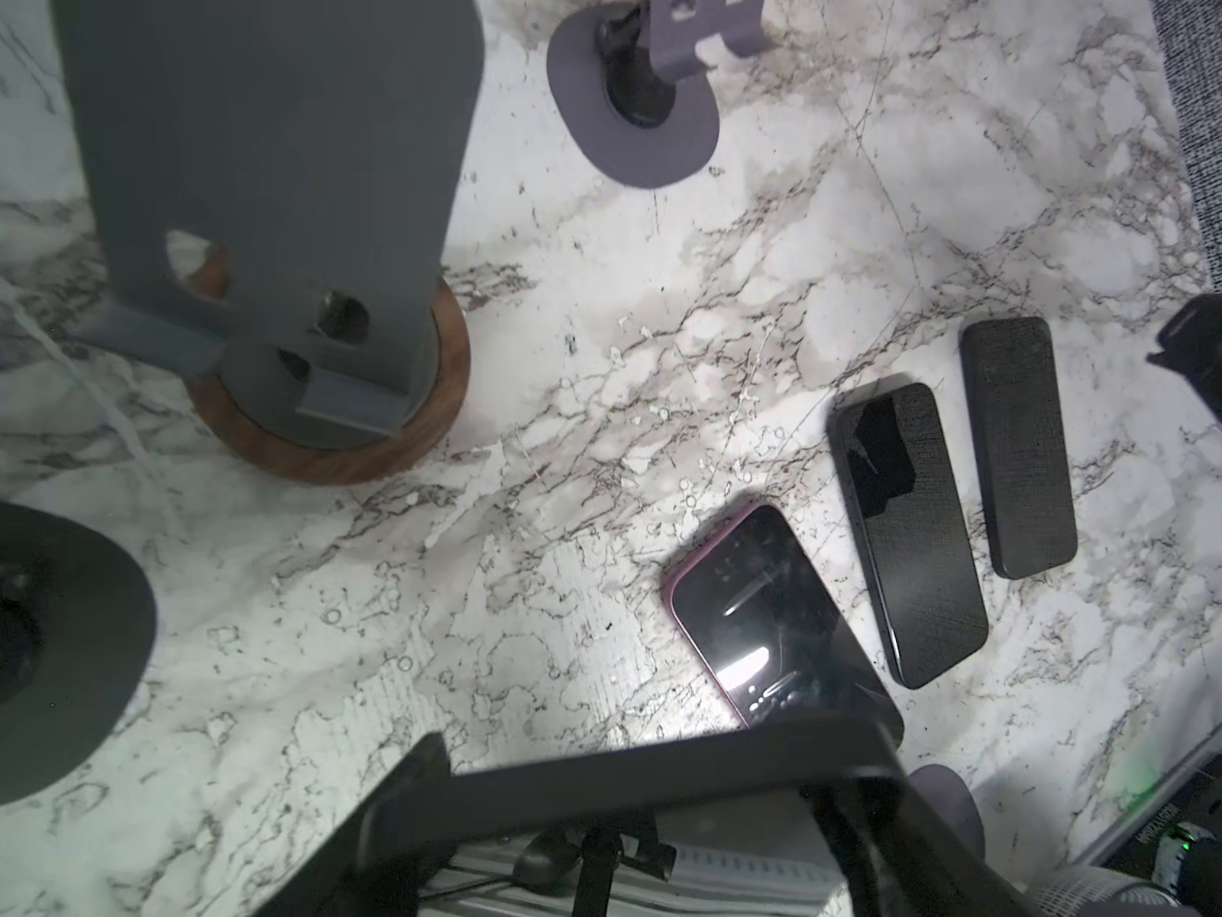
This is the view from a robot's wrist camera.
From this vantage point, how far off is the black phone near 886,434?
27.0 centimeters
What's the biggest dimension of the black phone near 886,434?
14.3 centimeters
